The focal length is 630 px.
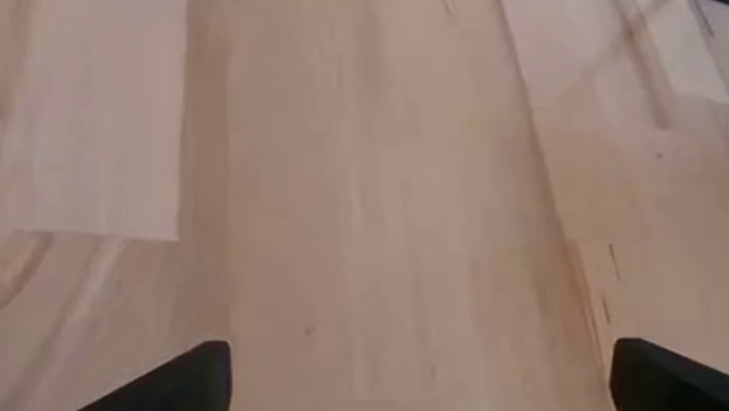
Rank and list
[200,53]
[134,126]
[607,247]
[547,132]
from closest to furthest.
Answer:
[134,126]
[200,53]
[607,247]
[547,132]

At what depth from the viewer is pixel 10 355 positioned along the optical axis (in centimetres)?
14.7

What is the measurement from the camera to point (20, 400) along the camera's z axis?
0.467 ft

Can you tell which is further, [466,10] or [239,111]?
[466,10]

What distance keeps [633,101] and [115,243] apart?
0.23m

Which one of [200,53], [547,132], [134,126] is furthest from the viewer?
[547,132]

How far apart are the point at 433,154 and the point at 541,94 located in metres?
0.07

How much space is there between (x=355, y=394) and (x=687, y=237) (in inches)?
6.57

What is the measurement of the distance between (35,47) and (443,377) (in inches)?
6.17

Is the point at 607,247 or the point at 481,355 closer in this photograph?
the point at 481,355

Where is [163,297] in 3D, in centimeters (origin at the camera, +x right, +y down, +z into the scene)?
(-5.3, 2.5, 16.7)

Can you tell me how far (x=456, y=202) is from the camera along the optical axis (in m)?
0.22

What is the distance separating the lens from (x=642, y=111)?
0.964ft

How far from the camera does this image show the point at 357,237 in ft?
0.66

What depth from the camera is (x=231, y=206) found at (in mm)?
189

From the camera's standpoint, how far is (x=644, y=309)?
9.04 inches

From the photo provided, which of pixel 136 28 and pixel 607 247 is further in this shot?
pixel 607 247

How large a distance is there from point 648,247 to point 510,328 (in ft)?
0.27

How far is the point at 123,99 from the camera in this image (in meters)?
0.20

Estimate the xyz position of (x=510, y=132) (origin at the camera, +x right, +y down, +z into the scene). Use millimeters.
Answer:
(58, -28, 252)

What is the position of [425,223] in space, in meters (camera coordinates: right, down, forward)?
(0.021, 0.006, 0.213)

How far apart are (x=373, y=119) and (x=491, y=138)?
0.163 ft

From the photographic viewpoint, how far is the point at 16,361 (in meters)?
0.15
